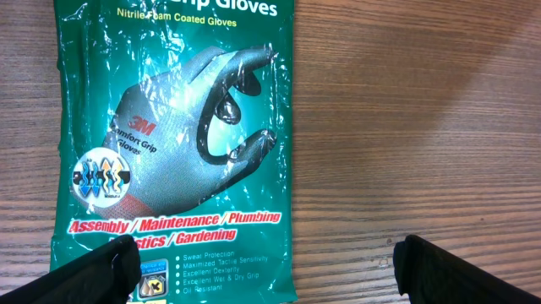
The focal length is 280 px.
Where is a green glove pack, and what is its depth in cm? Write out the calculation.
Pixel: (175, 66)
Endpoints: (60, 152), (291, 152)
Span in the image = 291 - 60 = 231 px
Real span: about 12.9 cm
Distance = focal length * real span / span in the image = 280 * 12.9 / 231 = 15.6 cm
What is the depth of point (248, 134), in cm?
16.5
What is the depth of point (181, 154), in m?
0.155
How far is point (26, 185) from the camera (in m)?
0.151
